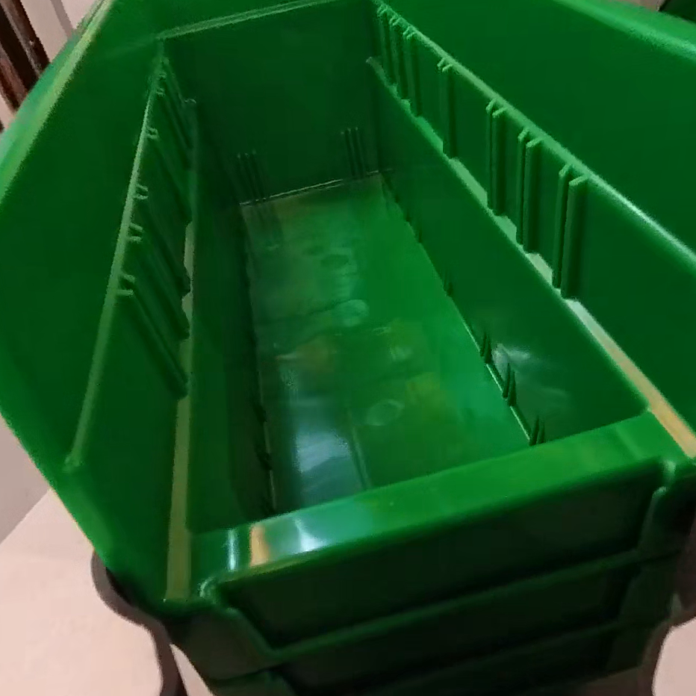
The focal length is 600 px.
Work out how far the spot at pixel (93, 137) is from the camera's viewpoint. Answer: Around 152mm.
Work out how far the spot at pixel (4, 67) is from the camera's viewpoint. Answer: Around 2331mm.
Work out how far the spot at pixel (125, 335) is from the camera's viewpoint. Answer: Around 120mm.
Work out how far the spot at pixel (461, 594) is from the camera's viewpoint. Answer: Around 101mm.
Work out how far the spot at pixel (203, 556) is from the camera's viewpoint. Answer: Around 94mm.
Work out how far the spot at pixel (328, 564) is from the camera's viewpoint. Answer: Around 90mm.
